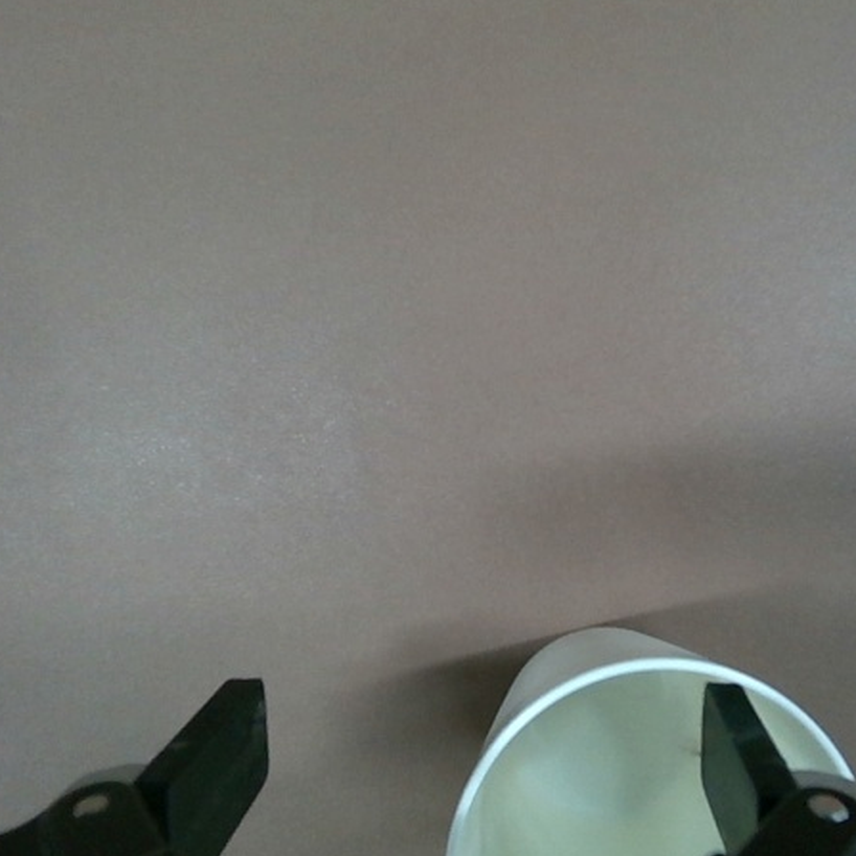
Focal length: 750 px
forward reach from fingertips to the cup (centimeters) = 3.8
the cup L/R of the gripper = right
